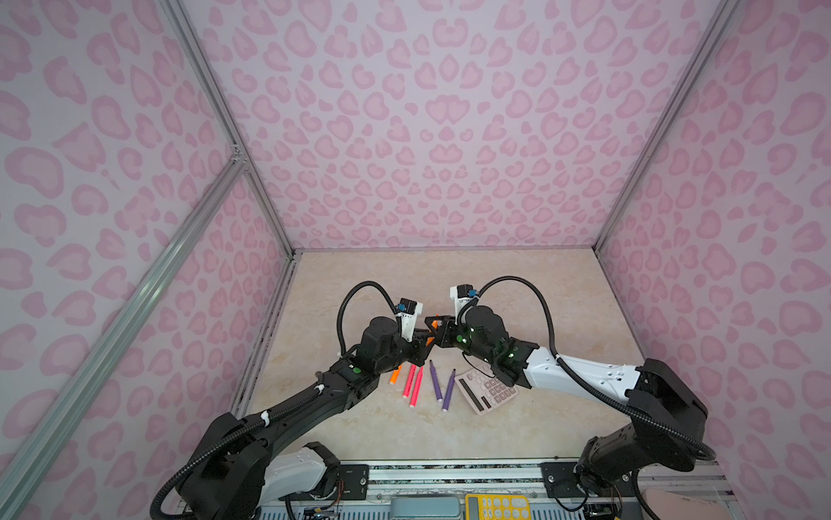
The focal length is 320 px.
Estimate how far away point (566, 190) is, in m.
1.074
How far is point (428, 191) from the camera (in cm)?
108.0
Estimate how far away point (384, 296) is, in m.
0.693
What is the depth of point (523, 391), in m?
0.882
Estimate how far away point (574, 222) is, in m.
1.187
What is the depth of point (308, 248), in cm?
126.9
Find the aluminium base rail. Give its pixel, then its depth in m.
(559, 477), 0.754 m
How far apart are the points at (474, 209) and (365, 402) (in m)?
0.712
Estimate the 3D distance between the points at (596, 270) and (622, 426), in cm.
54.6
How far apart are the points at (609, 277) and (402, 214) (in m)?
0.797
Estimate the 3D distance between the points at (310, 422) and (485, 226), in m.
0.895
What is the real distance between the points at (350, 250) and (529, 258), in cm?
67.9
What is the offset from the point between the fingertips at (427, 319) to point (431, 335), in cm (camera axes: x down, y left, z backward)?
3.3, -0.9, 3.5
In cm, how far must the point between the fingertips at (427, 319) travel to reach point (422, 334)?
7.7
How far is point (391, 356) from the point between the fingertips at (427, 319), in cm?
17.1
